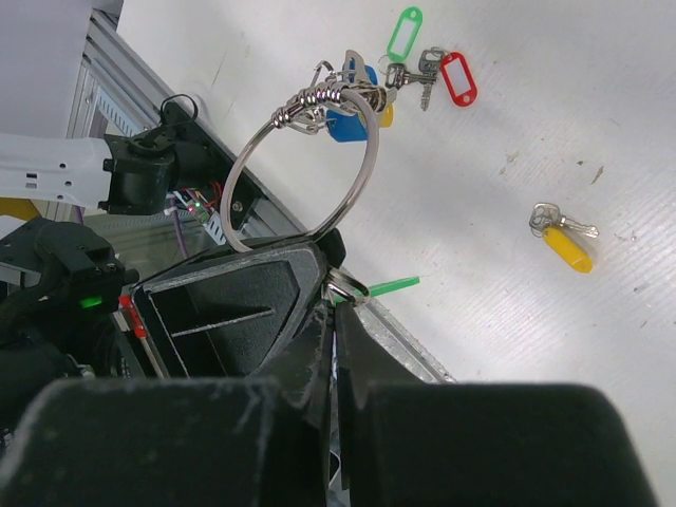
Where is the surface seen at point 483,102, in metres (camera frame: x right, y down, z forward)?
(0.126, -0.135, 0.359)

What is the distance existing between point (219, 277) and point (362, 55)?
32.8 centimetres

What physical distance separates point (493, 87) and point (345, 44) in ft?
0.515

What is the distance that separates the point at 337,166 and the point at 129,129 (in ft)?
1.253

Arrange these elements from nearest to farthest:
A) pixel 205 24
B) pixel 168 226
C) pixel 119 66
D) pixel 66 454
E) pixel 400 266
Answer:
pixel 66 454 < pixel 400 266 < pixel 205 24 < pixel 119 66 < pixel 168 226

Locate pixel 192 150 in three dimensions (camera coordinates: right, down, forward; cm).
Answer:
(-18.0, -13.0, 50.1)

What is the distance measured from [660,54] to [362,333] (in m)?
0.333

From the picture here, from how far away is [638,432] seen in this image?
35.1 centimetres

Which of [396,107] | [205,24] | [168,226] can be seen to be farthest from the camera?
[168,226]

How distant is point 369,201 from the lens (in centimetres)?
44.0

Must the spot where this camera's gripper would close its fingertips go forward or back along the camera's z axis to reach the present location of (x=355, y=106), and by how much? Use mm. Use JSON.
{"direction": "forward", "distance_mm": 43}

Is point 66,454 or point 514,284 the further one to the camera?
point 514,284

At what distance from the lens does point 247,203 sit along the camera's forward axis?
523 millimetres

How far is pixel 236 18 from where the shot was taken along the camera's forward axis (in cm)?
48.0

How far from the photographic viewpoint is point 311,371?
8.2 centimetres

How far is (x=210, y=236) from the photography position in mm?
588

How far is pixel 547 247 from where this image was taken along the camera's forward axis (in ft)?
1.174

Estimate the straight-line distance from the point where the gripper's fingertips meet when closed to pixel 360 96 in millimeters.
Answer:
91

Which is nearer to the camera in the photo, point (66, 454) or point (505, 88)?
point (66, 454)

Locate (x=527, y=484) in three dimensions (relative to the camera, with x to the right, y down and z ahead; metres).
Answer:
(0.014, 0.017, 0.030)

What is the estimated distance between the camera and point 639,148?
30.9 centimetres

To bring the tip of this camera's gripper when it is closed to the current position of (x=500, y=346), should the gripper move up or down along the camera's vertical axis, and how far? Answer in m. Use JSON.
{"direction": "down", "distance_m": 0.071}

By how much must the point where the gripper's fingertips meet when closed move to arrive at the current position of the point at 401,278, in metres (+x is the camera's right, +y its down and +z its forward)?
(0.068, 0.006, 0.290)

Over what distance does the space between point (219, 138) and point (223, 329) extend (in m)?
0.420

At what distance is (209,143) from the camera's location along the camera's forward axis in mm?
526

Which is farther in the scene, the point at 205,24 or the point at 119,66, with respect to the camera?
the point at 119,66

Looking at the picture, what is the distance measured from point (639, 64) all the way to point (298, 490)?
1.230 feet
